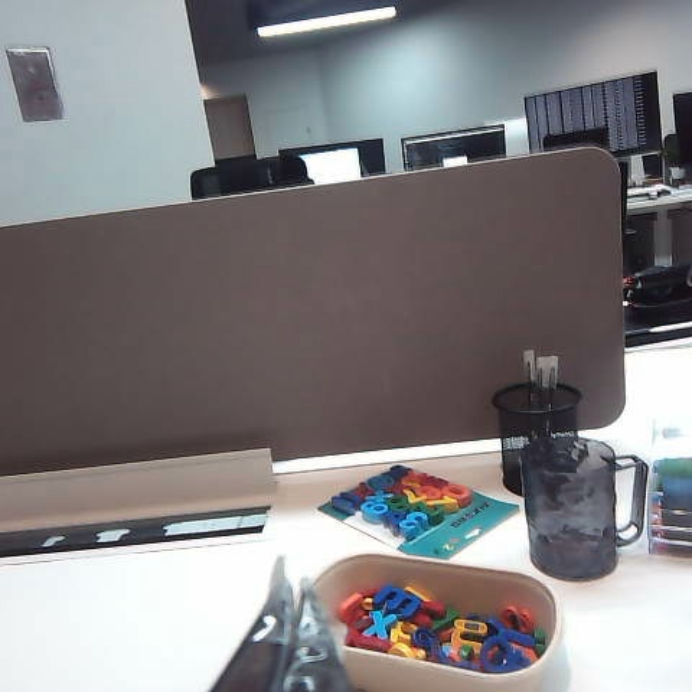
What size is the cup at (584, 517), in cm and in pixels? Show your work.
Actual span ≈ 11.4 cm
Edge pixels: (584, 438), (584, 578)
Span in pixels = 578 - 438 = 140 px
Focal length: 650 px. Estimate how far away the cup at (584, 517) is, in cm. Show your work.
Depth = focal length × actual span / span in pixels = 650 × 11.4 / 140 = 52.9 cm
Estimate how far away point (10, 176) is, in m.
2.066
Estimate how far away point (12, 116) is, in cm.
205.8
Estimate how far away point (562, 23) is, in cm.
430.1
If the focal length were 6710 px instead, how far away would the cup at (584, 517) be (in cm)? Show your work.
Depth = focal length × actual span / span in pixels = 6710 × 11.4 / 140 = 546.4 cm
